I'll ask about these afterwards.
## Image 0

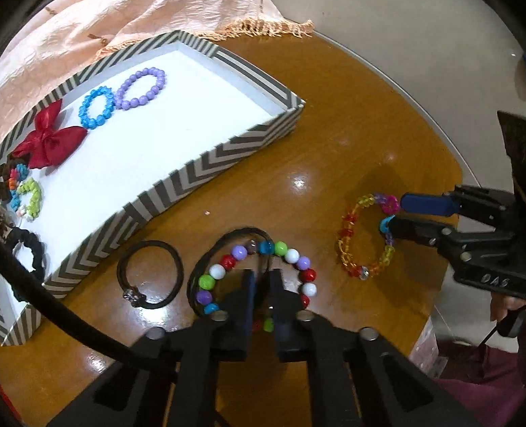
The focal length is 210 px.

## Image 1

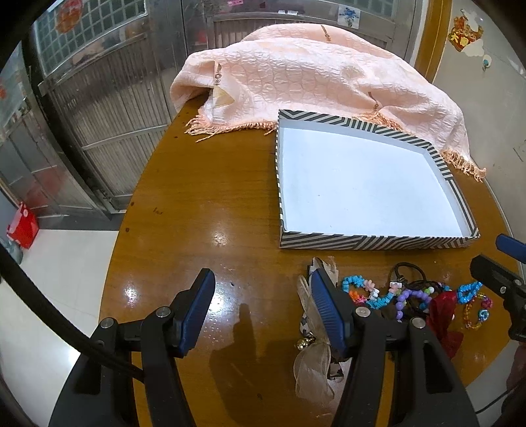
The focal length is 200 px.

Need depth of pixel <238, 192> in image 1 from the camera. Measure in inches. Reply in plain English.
Close to 9.8 in.
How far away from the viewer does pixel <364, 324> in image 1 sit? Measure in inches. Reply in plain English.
Somewhere near 2.6 in.
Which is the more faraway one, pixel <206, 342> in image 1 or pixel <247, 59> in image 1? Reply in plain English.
pixel <247, 59> in image 1
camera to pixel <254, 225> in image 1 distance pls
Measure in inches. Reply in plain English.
It's roughly 8.8 in from the lens.
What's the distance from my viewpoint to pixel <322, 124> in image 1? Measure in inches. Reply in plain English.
12.1 in from the camera.
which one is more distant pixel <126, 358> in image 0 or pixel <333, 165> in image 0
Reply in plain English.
pixel <333, 165> in image 0
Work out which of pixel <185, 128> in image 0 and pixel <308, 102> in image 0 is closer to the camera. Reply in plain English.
Pixel <185, 128> in image 0 is nearer the lens.
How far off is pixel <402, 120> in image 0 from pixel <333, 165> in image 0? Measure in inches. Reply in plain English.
8.3 in
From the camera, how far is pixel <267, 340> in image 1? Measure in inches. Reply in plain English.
Depth: 6.3 in.
